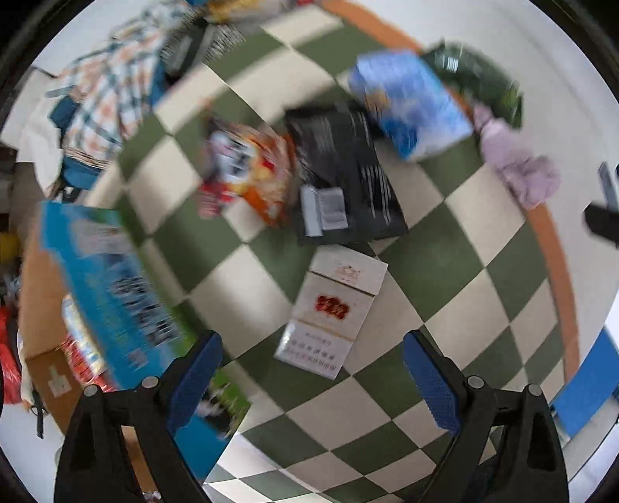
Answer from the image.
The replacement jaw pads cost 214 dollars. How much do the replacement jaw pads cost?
214 dollars
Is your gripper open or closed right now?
My gripper is open, with its two jaws spread apart.
Please estimate how far the blue soft pack at 411,104 lies from the black pouch at 345,174.
7.8 cm
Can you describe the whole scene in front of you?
I'm looking down at a green-and-cream checkered surface with a rounded brown edge, where a small white carton with red decoration lies between my jaws. Beyond it are several shiny packets, including a black one, an orange-and-red one and a blue one, plus a pinkish-purple soft item. A large blue-and-green package and a cardboard box are on the left, with plaid fabric farther back.
Check: the white carton at 333,311 nearer than 10 cm to camera? (yes/no)
No
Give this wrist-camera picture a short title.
Small packs on a checkered surface
Is the spot at pixel 332,450 less than 14 cm out from the lens? (yes/no)
No
